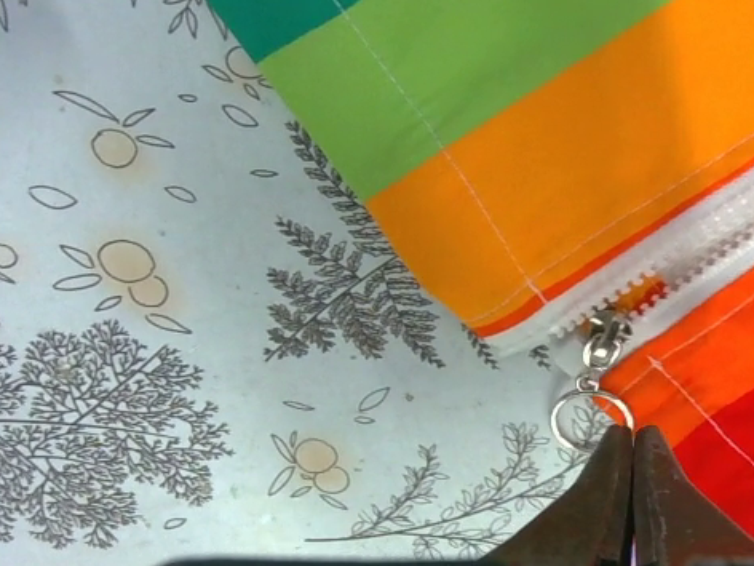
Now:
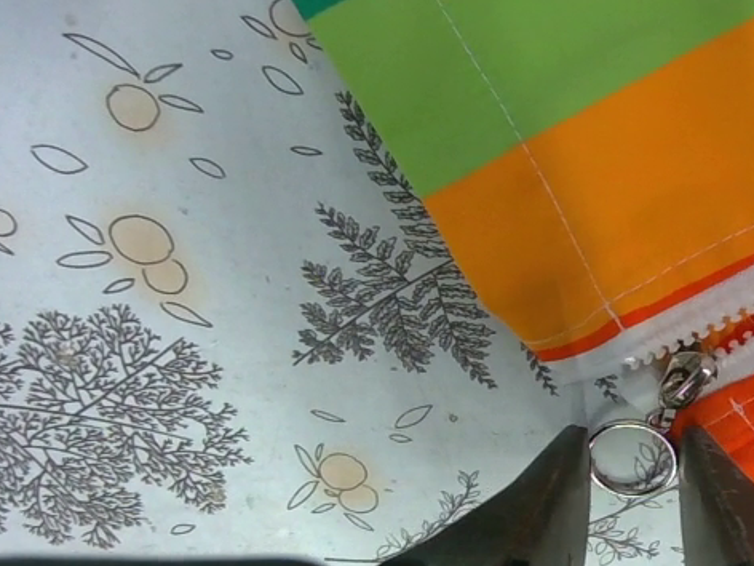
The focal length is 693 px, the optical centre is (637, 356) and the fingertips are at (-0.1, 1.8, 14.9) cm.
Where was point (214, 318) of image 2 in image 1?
[193, 325]
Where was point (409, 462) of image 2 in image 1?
[374, 442]
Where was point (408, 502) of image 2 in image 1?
[375, 479]
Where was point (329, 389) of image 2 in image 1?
[299, 380]
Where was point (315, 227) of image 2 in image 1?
[276, 238]
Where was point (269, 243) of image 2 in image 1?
[237, 255]
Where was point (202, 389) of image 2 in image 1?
[185, 390]
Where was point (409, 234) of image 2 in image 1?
[357, 237]
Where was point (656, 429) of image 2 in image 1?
[591, 394]
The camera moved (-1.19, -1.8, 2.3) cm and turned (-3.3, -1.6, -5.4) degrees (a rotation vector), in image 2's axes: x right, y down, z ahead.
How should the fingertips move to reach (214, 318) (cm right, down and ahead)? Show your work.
In image 1: (193, 325)
Lens distortion: small
Corrected for the turn = (193, 325) rotated by (3.3, 1.6, 5.4) degrees = (224, 245)
Disparity in y = 245 - 318 = -73 px
Pixels from centre = 245 - 356 = -111 px
Depth = (focal length * move down - pixels from centre * move ahead) / disparity = (693 * (-1.8) - (-111) * 2.3) / (-73) = (-1247.4 - (-255.3)) / (-73) = -992.1 / (-73) = 13.6 cm
Right of the camera = (x - centre x) * depth / focal length = (214 - 637) * 13.6 / 693 = -8.3 cm
Down from the camera = (y - centre y) * depth / focal length = (318 - 356) * 13.6 / 693 = -0.7 cm
From the fingertips = (right, down, depth) - fingertips = (-8.3, -0.7, 13.6) - (-0.1, 1.8, 14.9) = (-8.2, -2.5, -1.3) cm
Would closing now pinch that exact spot? no
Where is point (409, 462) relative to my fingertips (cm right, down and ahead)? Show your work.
In image 1: (374, 442)
Lens distortion: small
Corrected for the turn = (374, 442) rotated by (3.3, 1.6, 5.4) degrees = (392, 377)
Disparity in y = 377 - 462 = -85 px
Pixels from centre = 377 - 356 = 21 px
Depth = (focal length * move down - pixels from centre * move ahead) / disparity = (693 * (-1.8) - 21 * 2.3) / (-85) = (-1247.4 - 48.3) / (-85) = -1295.7 / (-85) = 15.2 cm
Right of the camera = (x - centre x) * depth / focal length = (409 - 637) * 15.2 / 693 = -5.0 cm
Down from the camera = (y - centre y) * depth / focal length = (462 - 356) * 15.2 / 693 = 2.3 cm
From the fingertips = (right, down, depth) - fingertips = (-5.0, 2.3, 15.2) - (-0.1, 1.8, 14.9) = (-4.9, 0.5, 0.3) cm
Would closing now pinch that exact spot? maybe
